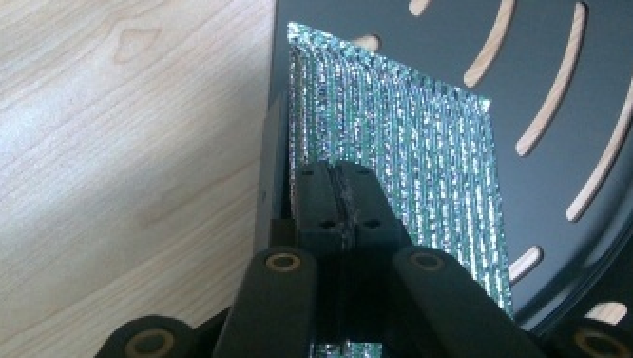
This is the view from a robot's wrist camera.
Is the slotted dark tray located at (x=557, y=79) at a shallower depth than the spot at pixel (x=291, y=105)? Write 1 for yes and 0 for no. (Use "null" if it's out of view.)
0
